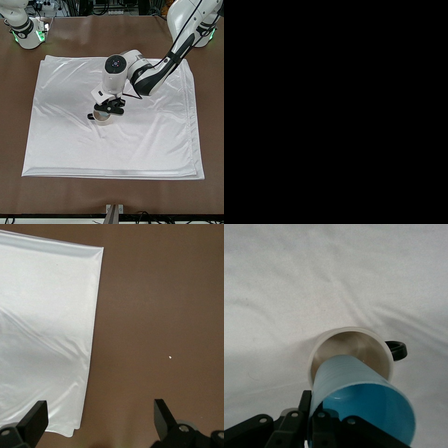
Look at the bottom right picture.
Prompt: Figure out whether the spot at pixel x=320, y=360 or the spot at pixel x=292, y=415 is nearer the camera.
Response: spot at pixel x=292, y=415

Prompt: So how far away from us is the spot at pixel x=347, y=338 in this picture? Give it in metres. No need to be exact. Digits only.
Response: 0.27

Prompt: Length of the straight line joining the spot at pixel x=347, y=338 and the spot at pixel x=320, y=360? Give it in metres. No need to be exact. Digits only.
Response: 0.05

Prompt: The spot at pixel x=435, y=402 is how far from the camera? Give it in metres. No need to be exact. Digits only.
Response: 0.31

Prompt: From this vantage point, how far off is the spot at pixel x=395, y=336? Give it in metres. No need to be exact. Digits only.
Response: 0.29

Prompt: Estimate the camera's range to the spot at pixel x=276, y=341. Give it in metres. No need to be exact. Digits only.
Response: 0.27

